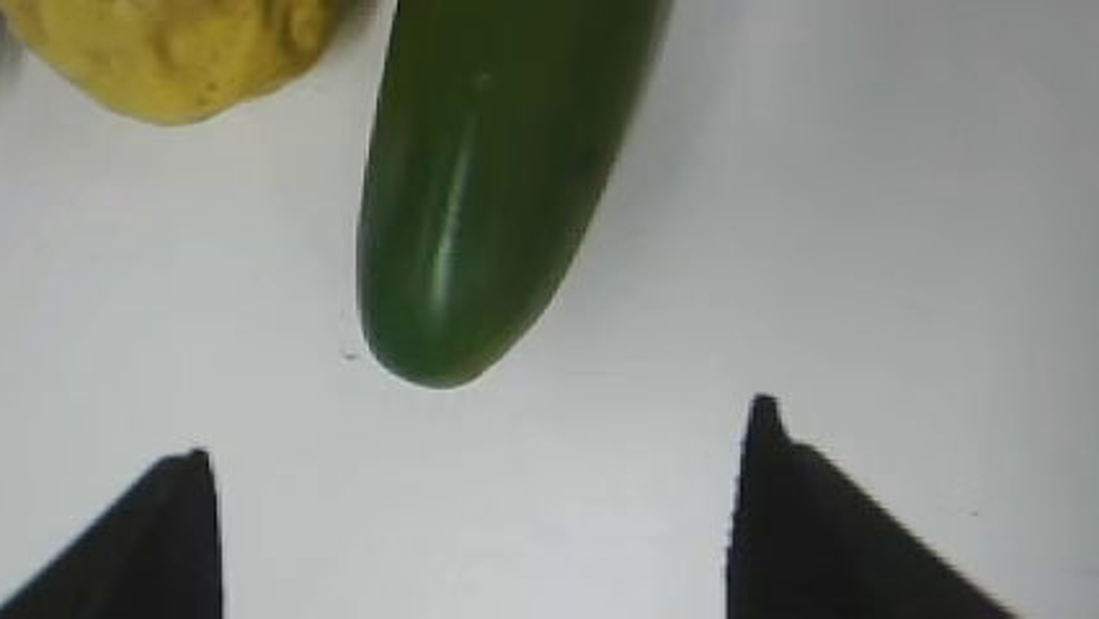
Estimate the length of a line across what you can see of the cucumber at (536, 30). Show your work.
Real size ≈ 4.6 cm
Endpoints: (401, 3), (649, 53)
Size in pixels = √((649 - 401)² + (53 - 3)²) = 253 px
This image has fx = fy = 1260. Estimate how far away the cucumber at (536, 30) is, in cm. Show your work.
Distance from the camera = focal length · real size / size in pixels = 1260 · 4.6 / 253 = 22.9 cm
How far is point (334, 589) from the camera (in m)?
0.262
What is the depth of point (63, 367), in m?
0.276
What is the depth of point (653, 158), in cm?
24.7
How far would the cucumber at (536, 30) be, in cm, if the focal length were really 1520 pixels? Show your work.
Distance from the camera = focal length · real size / size in pixels = 1520 · 4.6 / 253 = 27.6 cm
